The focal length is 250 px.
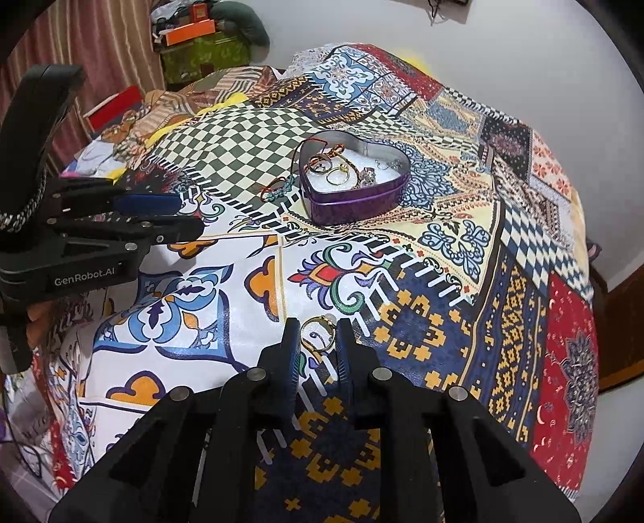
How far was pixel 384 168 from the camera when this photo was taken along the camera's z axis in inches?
7.91

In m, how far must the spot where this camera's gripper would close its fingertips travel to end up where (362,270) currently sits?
0.044

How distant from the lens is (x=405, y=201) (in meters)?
0.210

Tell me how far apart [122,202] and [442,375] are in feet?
0.741

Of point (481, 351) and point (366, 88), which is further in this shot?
point (366, 88)

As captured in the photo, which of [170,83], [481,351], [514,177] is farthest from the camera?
[170,83]

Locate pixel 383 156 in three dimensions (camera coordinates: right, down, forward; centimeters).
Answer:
(6.4, -10.2, 20.9)

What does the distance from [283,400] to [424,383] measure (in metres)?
0.075

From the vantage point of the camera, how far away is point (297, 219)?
202mm

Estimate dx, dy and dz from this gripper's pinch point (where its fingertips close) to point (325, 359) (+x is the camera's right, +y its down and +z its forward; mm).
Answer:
(4, 7, -19)

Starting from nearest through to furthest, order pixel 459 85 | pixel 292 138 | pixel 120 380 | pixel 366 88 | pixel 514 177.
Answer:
pixel 120 380 → pixel 292 138 → pixel 514 177 → pixel 366 88 → pixel 459 85

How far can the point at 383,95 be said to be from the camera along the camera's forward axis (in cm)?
38.9

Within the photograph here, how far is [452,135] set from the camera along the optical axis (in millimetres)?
387

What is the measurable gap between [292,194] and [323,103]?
0.275 metres

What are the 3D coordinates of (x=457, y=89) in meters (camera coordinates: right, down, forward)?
(0.716, -0.887, 0.852)

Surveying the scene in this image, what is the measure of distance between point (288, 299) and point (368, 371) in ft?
0.195

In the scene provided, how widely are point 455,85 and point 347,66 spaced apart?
3.013 feet

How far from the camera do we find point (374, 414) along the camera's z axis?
0.215ft

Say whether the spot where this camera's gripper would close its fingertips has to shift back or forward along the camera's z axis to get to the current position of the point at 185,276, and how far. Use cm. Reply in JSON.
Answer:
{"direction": "forward", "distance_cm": 3.0}

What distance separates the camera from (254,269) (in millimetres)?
139

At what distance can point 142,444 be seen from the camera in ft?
0.131

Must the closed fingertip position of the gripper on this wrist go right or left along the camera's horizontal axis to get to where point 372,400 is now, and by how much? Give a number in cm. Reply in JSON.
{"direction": "right", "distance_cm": 1.8}

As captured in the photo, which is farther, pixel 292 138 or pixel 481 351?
pixel 292 138

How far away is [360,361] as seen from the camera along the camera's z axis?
8.7 centimetres

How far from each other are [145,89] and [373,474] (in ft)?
6.341

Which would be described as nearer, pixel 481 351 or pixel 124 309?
pixel 481 351

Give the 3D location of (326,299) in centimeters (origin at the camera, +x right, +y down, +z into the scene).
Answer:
(0.7, 1.7, 12.8)
